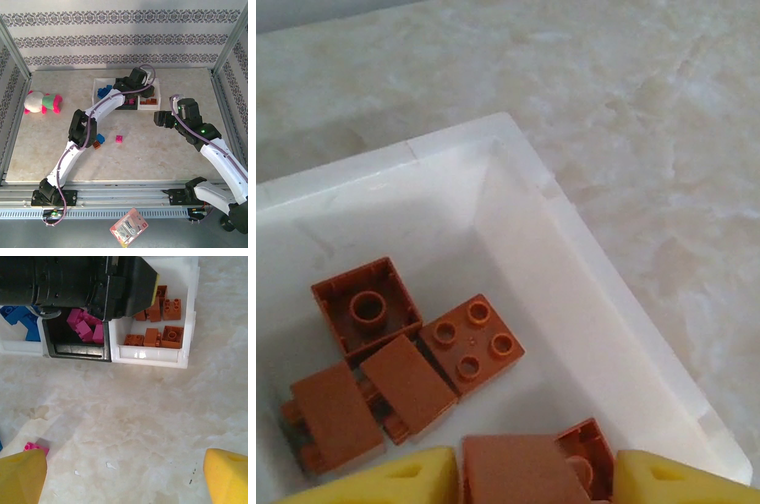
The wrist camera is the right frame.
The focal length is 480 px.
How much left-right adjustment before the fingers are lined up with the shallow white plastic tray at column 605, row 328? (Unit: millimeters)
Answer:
About 23 mm right.
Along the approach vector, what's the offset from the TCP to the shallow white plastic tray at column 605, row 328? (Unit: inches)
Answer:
I'd say 2.7 in.
